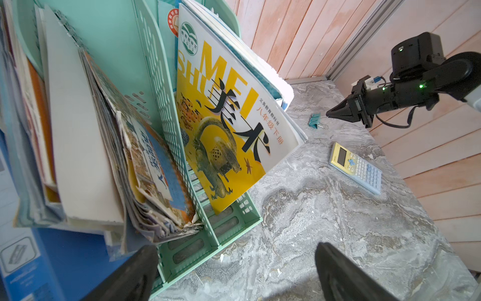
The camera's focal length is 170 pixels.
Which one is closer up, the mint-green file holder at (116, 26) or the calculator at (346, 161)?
The mint-green file holder

